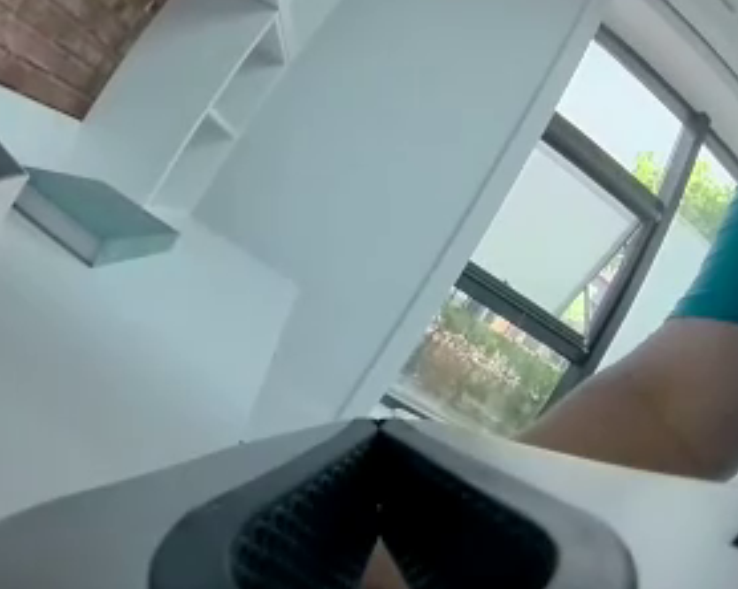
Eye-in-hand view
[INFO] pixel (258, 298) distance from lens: 29.1 inches
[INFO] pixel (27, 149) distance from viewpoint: 18.0 inches
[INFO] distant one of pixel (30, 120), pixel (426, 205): Pixel (426, 205)
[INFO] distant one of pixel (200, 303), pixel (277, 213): Pixel (277, 213)
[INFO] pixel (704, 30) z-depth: 54.0 inches
